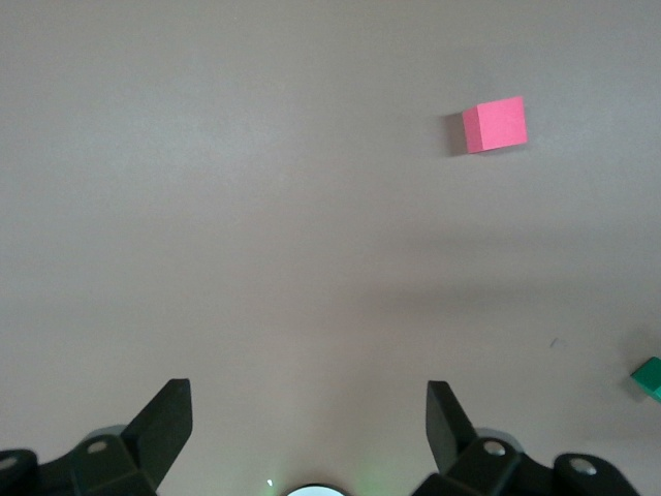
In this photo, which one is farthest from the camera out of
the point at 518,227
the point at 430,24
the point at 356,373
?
the point at 356,373

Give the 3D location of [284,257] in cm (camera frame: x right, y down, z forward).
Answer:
(-7.5, 0.8, 61.0)

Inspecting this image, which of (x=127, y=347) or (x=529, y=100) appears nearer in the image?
(x=529, y=100)

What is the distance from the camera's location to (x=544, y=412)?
2.156 ft

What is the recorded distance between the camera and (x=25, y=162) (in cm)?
58.3

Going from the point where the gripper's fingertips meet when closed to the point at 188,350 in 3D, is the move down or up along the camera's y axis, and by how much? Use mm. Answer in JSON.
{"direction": "down", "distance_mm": 95}

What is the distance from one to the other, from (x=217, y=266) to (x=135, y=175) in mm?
178

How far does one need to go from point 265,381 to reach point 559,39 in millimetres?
668

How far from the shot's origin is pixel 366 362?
64.0cm

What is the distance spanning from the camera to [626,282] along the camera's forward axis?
618mm

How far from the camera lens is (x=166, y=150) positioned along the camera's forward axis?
1.906 feet

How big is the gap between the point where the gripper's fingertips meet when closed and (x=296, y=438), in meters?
0.561

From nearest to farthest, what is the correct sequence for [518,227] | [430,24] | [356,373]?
1. [430,24]
2. [518,227]
3. [356,373]

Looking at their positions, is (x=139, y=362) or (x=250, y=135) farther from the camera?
(x=139, y=362)

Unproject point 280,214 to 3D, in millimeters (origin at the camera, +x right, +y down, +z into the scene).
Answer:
(-80, -57, 598)

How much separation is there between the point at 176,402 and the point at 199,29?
0.567 meters

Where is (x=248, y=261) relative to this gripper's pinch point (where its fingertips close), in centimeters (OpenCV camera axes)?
(-12.0, -4.8, 44.6)

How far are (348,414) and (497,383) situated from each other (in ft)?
0.813

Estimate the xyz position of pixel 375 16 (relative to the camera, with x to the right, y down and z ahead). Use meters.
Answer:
(0.058, -0.327, 0.550)

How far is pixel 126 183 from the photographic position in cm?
58.9

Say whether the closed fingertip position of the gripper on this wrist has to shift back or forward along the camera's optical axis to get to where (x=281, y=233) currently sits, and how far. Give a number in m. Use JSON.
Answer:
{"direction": "forward", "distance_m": 0.439}

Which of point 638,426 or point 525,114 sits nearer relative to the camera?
point 525,114

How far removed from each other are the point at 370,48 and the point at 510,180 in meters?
0.279

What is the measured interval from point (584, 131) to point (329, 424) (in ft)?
1.955

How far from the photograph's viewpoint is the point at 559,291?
620mm

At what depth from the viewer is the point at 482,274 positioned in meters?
0.615

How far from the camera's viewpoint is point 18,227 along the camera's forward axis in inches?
23.61
